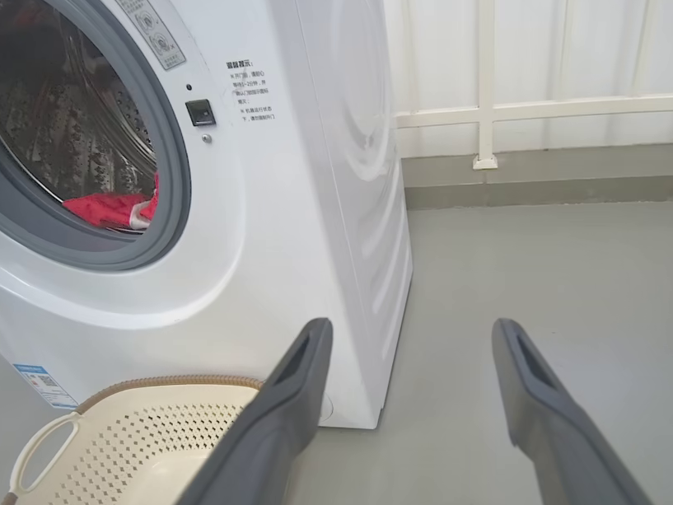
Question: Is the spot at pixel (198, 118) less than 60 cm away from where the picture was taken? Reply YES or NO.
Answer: YES

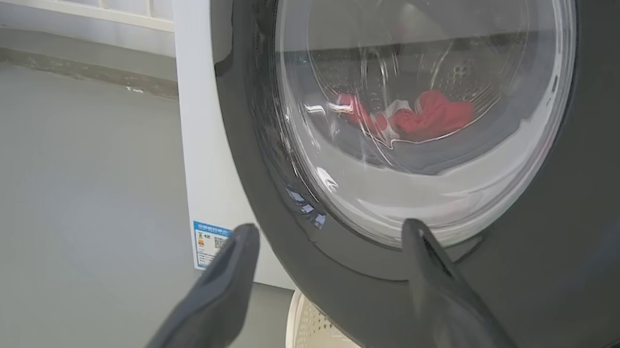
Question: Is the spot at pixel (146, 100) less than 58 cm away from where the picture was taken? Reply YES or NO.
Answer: NO

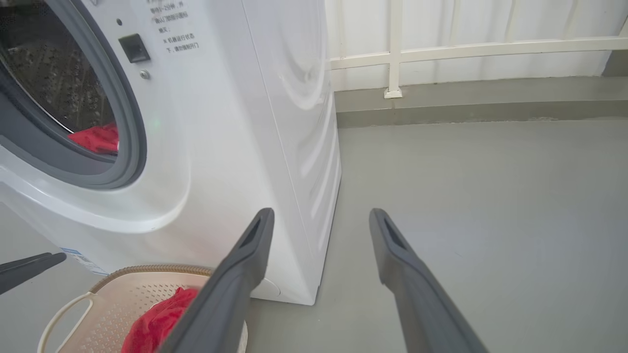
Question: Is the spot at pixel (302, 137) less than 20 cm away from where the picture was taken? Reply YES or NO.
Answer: NO

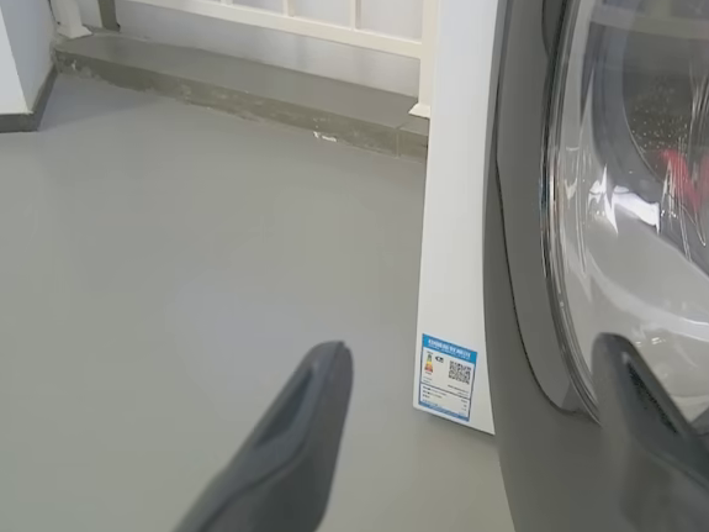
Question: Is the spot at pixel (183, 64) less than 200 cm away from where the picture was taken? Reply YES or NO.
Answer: YES

